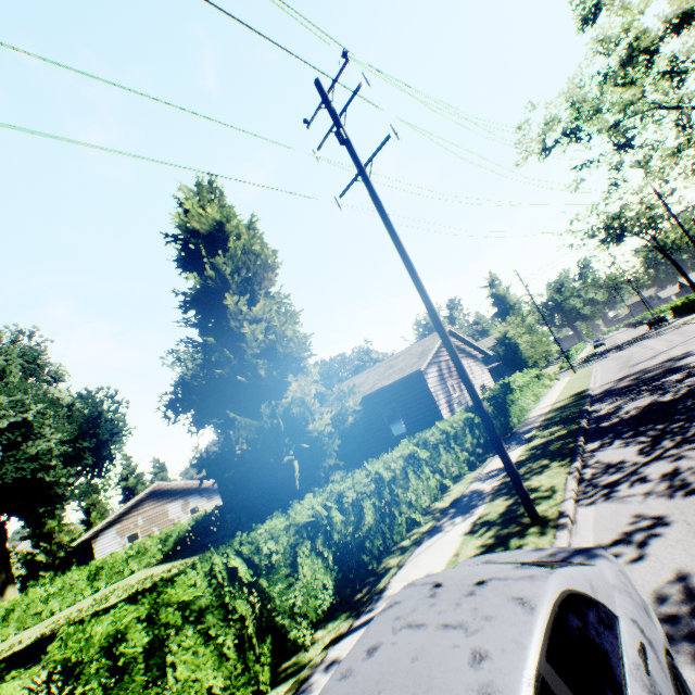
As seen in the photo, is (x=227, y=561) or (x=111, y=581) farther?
(x=111, y=581)

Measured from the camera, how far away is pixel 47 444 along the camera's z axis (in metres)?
28.0

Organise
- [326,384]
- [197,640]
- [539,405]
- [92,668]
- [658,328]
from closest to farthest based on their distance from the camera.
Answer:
[92,668] → [197,640] → [326,384] → [539,405] → [658,328]

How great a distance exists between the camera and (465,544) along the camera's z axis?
23.2 ft

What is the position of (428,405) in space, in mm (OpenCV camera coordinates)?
(3936, 2827, 16906)

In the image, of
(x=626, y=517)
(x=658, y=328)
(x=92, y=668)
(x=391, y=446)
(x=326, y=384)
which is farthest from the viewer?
(x=658, y=328)

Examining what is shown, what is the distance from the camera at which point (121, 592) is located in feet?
63.5

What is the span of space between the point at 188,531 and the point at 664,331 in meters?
53.1

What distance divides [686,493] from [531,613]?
5.87 m

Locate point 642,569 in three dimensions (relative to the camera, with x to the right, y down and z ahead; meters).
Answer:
(3.81, 2.87, 4.49)

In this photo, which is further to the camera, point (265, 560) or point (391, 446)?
point (391, 446)

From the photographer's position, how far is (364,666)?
2213mm

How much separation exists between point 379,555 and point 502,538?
9.65 ft

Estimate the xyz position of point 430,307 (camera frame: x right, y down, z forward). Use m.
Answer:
(1.86, -0.89, 7.77)

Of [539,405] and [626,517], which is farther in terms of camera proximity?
[539,405]

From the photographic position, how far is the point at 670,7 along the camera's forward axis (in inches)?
693

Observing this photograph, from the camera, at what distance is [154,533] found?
26.7 m

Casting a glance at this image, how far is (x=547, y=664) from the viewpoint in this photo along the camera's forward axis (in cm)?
183

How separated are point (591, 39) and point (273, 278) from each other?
23997mm

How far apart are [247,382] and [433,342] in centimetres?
1004

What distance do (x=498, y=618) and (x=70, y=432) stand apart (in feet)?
125

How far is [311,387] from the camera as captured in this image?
664 inches

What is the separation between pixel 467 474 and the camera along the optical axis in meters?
13.1
